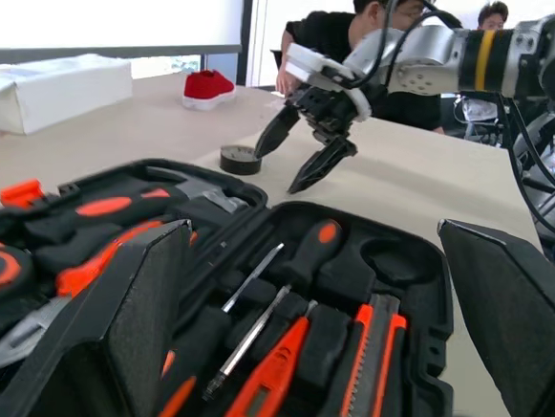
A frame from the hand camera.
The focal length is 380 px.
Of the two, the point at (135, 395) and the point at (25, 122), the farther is the point at (25, 122).
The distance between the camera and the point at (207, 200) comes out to 12 in.
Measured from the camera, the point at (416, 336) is 8 in away.
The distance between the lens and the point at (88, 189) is 12 in.
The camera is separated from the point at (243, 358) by 7 in.
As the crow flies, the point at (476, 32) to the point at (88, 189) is 14 in.
